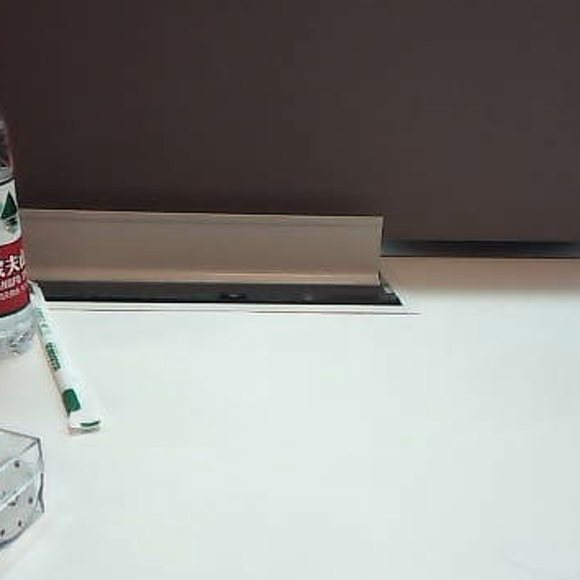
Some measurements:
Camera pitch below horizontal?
About 20 deg.

